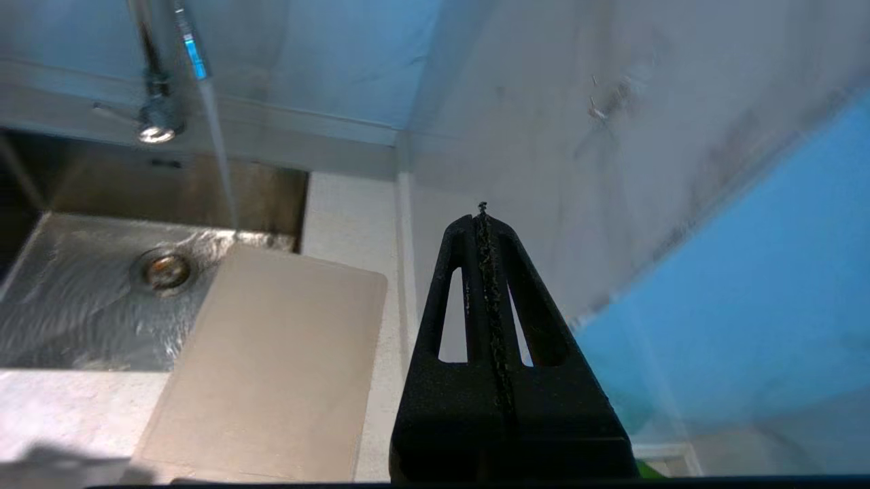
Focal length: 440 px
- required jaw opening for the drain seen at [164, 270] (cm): 11.3
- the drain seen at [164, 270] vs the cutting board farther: drain
